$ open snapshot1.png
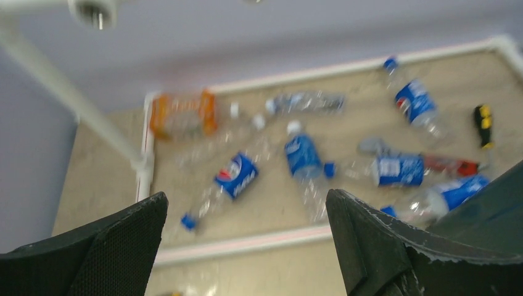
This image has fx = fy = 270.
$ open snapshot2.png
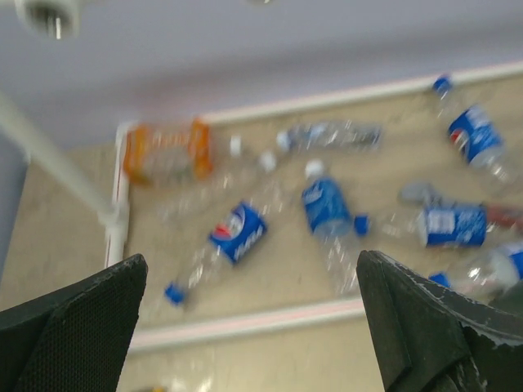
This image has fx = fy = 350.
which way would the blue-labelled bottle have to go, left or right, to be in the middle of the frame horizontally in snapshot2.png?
left

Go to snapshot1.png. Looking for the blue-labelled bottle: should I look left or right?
right

